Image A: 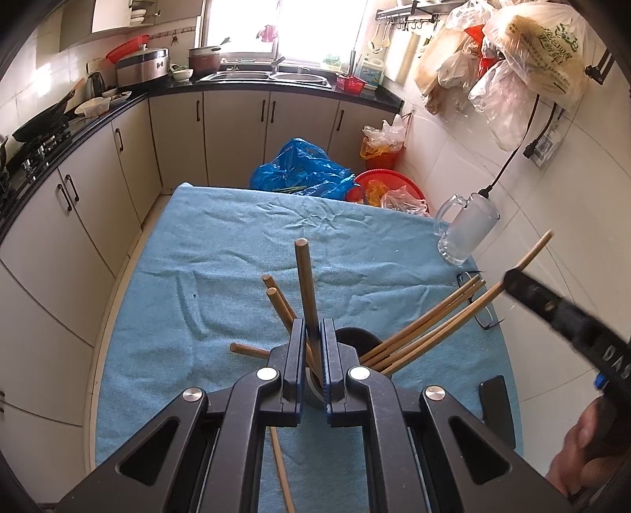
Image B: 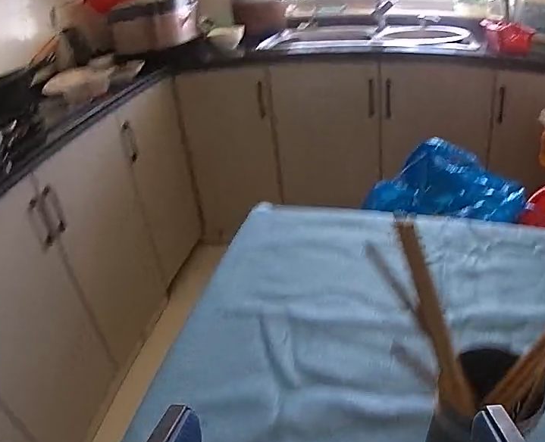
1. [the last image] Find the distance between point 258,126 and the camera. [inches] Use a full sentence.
The camera sees point 258,126 at a depth of 63.9 in.
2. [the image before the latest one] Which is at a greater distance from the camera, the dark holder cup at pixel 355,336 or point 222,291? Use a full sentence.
Of the dark holder cup at pixel 355,336 and point 222,291, the one farther from the camera is point 222,291.
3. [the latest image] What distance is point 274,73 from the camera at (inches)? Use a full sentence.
The distance from the camera to point 274,73 is 59.3 in.
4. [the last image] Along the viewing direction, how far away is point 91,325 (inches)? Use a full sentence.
The z-distance from the camera to point 91,325 is 48.4 in.
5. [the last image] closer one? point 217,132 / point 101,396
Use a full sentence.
Of the two, point 217,132 and point 101,396, the one nearest the camera is point 101,396.
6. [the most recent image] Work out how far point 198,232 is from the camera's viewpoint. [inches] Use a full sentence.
Point 198,232 is at a depth of 75.5 in.
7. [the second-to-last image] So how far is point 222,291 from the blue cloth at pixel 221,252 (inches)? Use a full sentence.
In the real scene, point 222,291 and the blue cloth at pixel 221,252 are separated by 2.9 in, point to point.
